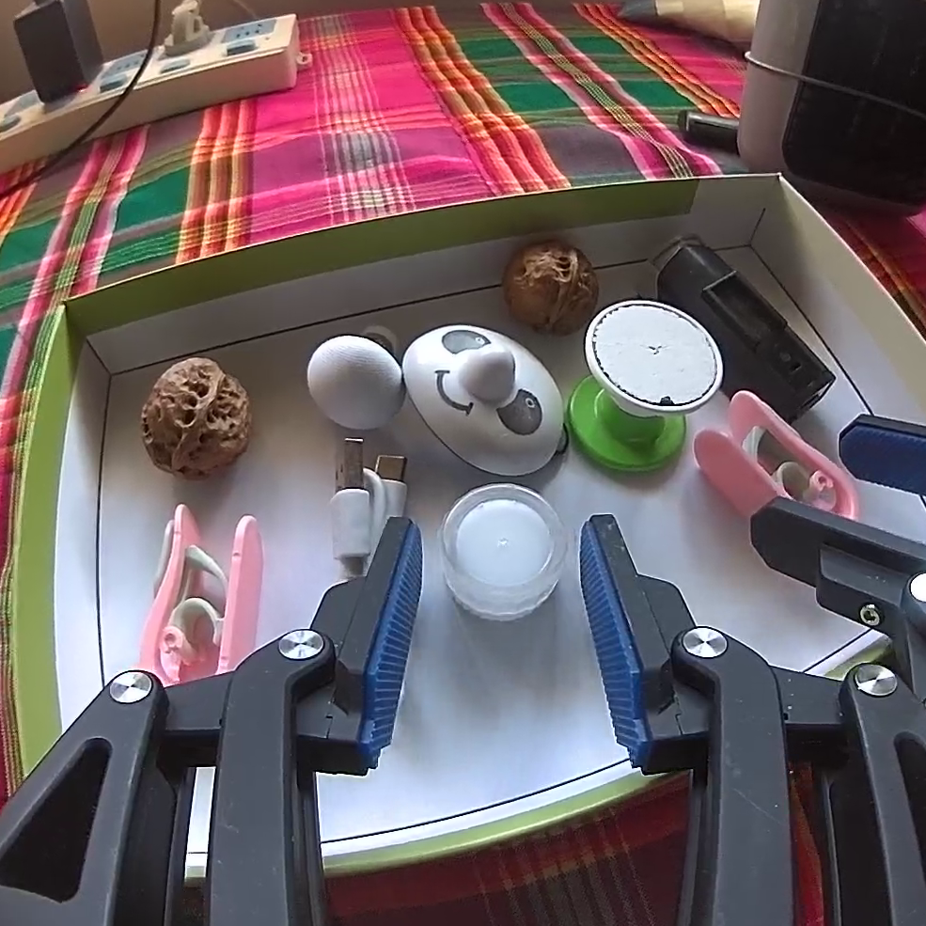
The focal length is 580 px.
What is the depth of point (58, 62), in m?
0.229
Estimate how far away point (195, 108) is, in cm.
26.9
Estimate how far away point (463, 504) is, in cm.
12.2
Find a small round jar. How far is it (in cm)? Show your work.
Pixel: (500, 537)
Edge pixels: (498, 484), (510, 620)
Span in pixels = √((510 − 498)² + (620 − 484)²) = 137 px
True span ≈ 3.0 cm
Distance = focal length × true span / span in pixels = 580 × 3.0 / 137 = 12.7 cm
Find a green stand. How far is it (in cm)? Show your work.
Pixel: (616, 440)
Edge pixels: (567, 407), (675, 457)
Span in pixels = √((675 − 567)² + (457 − 407)²) = 119 px
True span ≈ 3.2 cm
Distance = focal length × true span / span in pixels = 580 × 3.2 / 119 = 15.6 cm
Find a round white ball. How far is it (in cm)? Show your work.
Pixel: (354, 380)
Edge pixels: (307, 383), (402, 383)
Span in pixels = 402 − 307 = 95 px
True span ≈ 2.4 cm
Distance = focal length × true span / span in pixels = 580 × 2.4 / 95 = 14.7 cm
